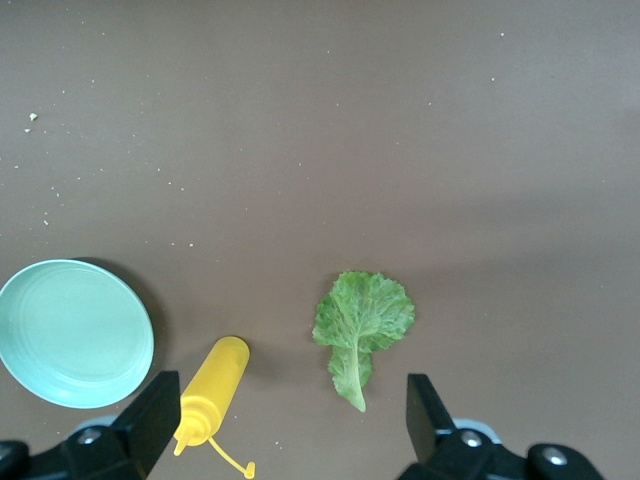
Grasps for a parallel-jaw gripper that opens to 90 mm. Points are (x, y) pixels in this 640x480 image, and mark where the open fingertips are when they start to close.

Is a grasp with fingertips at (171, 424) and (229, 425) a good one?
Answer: Yes

